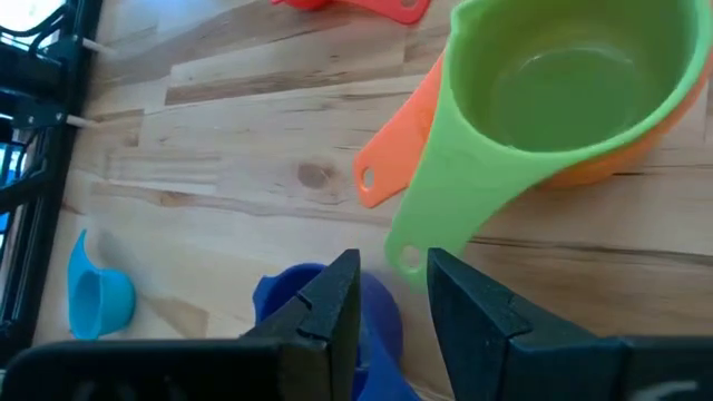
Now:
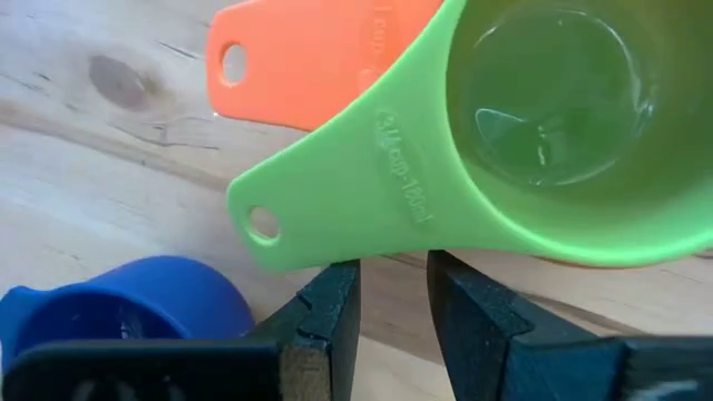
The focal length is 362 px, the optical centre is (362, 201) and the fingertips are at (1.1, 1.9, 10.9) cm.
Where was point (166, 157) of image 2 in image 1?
[337, 211]
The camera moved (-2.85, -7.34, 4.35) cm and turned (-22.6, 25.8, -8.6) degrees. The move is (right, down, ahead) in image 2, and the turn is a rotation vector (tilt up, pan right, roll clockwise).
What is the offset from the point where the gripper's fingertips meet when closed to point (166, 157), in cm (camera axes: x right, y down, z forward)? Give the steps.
In image 1: (337, 211)
Lens distortion: small
With the camera's turn undone = (337, 211) rotated by (22.6, -25.8, 8.6) degrees = (154, 30)
Disparity in y = 30 - 157 = -127 px
Pixels from centre = 30 - 201 = -171 px
Depth = (focal length * move down - pixels from centre * move ahead) / disparity = (362 * (-7.34) - (-171) * 4.35) / (-127) = (-2657.08 - (-743.85)) / (-127) = -1913.23 / (-127) = 15.1 cm
Right of the camera = (x - centre x) * depth / focal length = (166 - 362) * 15.1 / 362 = -8.2 cm
Down from the camera = (y - centre y) * depth / focal length = (157 - 201) * 15.1 / 362 = -1.8 cm
Offset = (right, down, depth) - fingertips = (-8.2, -1.8, 15.1) - (1.1, 1.9, 10.9) = (-9.3, -3.7, 4.2) cm
Is that point where the fingertips would close? no
